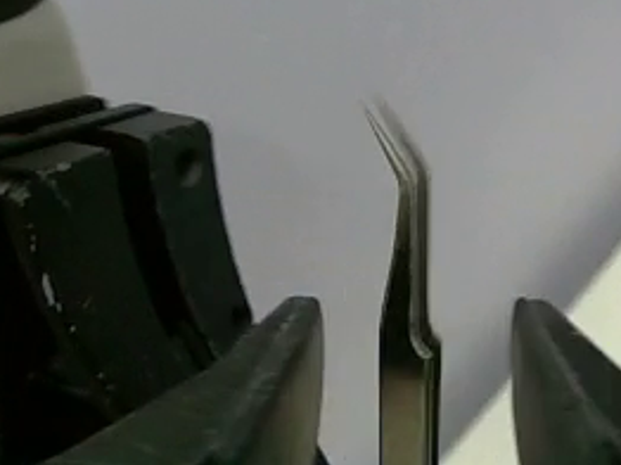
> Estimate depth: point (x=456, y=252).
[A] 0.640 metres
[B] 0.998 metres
A
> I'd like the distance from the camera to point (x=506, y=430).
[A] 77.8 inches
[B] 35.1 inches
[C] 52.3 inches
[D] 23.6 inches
D
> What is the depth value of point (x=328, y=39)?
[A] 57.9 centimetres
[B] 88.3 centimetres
A
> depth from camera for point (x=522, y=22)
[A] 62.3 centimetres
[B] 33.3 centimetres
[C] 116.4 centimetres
A
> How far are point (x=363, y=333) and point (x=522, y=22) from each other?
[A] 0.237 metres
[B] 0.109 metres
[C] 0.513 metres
A
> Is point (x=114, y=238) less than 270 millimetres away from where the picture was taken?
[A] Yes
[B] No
A
